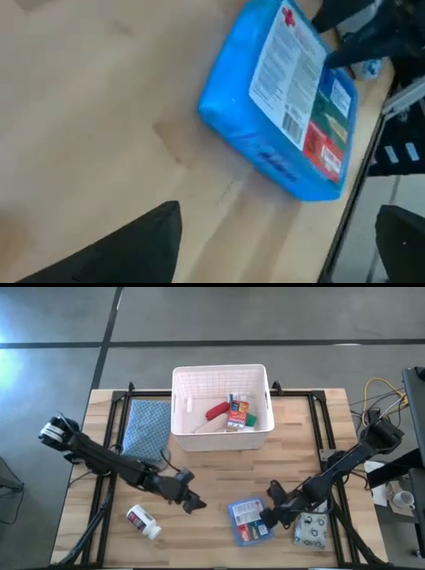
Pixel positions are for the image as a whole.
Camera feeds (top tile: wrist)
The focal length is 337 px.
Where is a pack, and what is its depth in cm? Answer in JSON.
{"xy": [276, 99], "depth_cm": 26.4}
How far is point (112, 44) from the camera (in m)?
0.213
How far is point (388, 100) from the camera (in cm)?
53.0
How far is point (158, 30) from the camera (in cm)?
23.8
